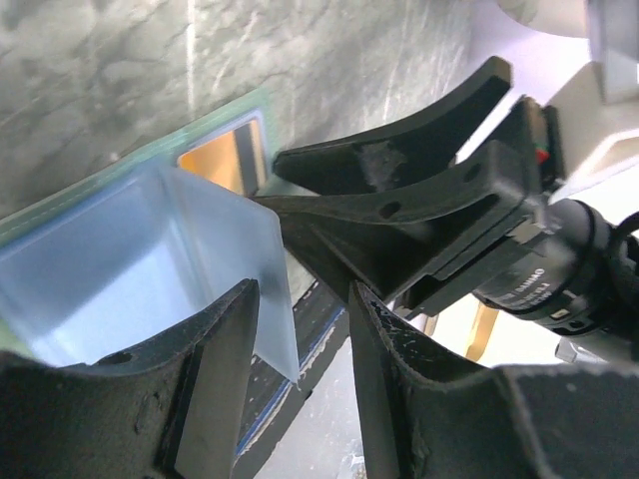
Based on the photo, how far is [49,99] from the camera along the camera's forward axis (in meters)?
0.121

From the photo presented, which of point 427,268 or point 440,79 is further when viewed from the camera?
point 440,79

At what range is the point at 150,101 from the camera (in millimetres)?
150

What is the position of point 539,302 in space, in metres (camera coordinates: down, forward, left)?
(0.026, 0.167, -0.095)

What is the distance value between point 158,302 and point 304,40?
0.528 ft

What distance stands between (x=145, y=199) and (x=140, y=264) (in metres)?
0.028

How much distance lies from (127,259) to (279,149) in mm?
108

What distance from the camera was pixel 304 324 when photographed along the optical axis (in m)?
0.318

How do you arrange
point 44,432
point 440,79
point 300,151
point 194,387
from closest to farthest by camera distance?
1. point 44,432
2. point 194,387
3. point 300,151
4. point 440,79

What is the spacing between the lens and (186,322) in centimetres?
10.1

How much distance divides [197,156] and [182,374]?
4.80 inches

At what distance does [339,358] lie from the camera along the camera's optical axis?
409mm

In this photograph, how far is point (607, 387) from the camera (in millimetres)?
32

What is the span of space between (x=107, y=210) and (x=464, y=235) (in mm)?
128

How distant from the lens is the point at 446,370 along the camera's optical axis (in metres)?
0.070

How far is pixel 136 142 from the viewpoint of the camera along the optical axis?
0.492 ft

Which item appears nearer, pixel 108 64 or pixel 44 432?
pixel 44 432

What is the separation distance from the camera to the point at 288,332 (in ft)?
0.531

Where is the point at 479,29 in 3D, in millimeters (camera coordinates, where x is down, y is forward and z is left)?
(-296, 538, -224)

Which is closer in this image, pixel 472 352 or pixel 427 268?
pixel 427 268

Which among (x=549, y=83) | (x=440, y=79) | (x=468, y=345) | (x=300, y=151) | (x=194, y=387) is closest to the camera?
(x=194, y=387)

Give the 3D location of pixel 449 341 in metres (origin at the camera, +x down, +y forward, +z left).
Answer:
(0.228, 0.891, -0.300)

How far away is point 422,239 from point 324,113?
14.4 centimetres
